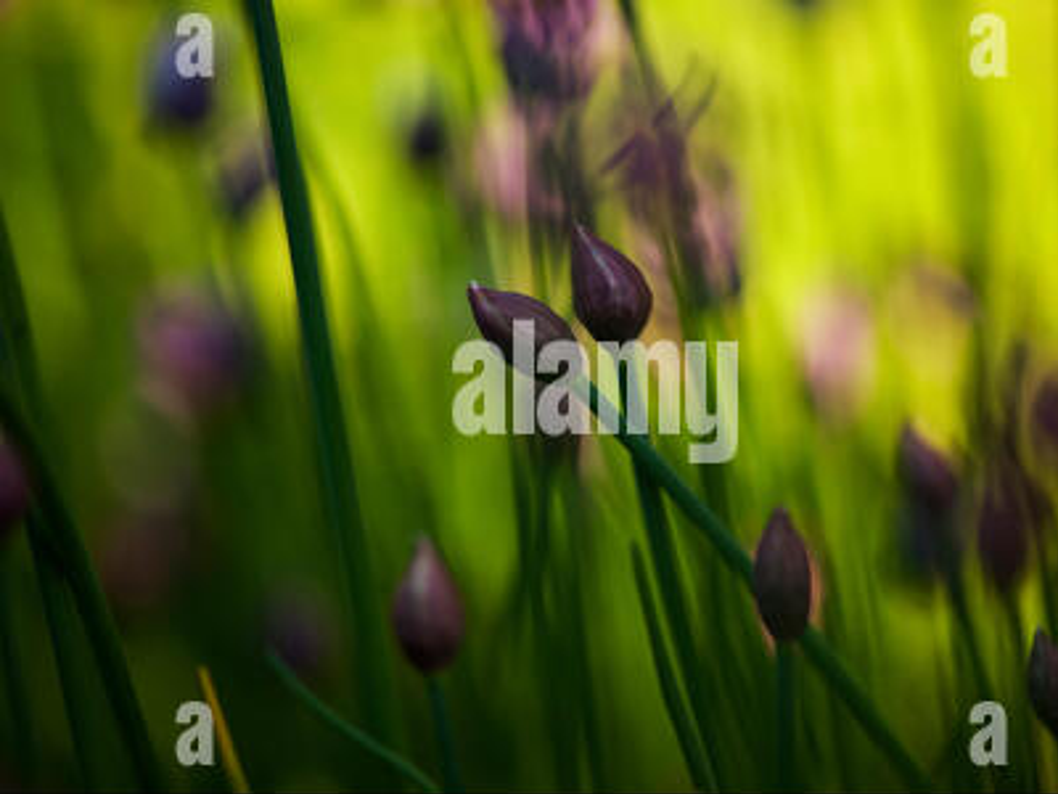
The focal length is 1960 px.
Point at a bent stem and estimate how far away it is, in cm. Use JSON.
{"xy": [741, 570], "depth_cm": 25.3}
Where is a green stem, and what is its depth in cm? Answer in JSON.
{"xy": [673, 594], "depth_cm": 27.4}
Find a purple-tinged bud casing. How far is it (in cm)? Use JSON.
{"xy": [427, 612], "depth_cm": 28.3}
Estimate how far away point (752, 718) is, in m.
0.328
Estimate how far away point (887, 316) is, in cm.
35.3
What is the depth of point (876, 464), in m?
0.368
